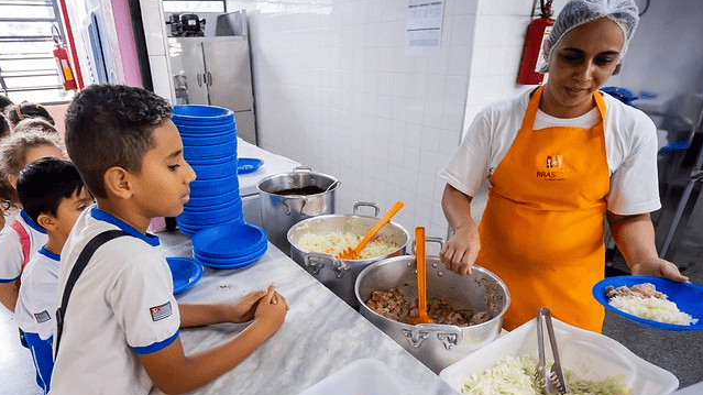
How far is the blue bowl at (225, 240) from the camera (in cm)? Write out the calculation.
Endpoints: (191, 244), (267, 237)
Physical size ≈ 31.8 cm
Size in the image = √((267 - 191)² + (244 - 237)²) = 76 px
Focal length ≈ 400 px
Depth = focal length × physical size / size in the image = 400 × 31.8 / 76 = 167.4 cm
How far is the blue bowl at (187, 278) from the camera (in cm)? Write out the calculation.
Endpoints: (180, 256), (180, 294)
Physical size ≈ 14.3 cm
Size in the image = 294 - 256 = 38 px
Depth = focal length × physical size / size in the image = 400 × 14.3 / 38 = 150.5 cm
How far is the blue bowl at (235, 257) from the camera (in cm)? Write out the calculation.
Endpoints: (193, 256), (268, 248)
Physical size ≈ 29.1 cm
Size in the image = √((268 - 193)² + (256 - 248)²) = 75 px
Depth = focal length × physical size / size in the image = 400 × 29.1 / 75 = 155.2 cm
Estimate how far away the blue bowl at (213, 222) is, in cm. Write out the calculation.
Endpoints: (176, 221), (244, 221)
Physical size ≈ 30.9 cm
Size in the image = 244 - 176 = 68 px
Depth = focal length × physical size / size in the image = 400 × 30.9 / 68 = 181.8 cm
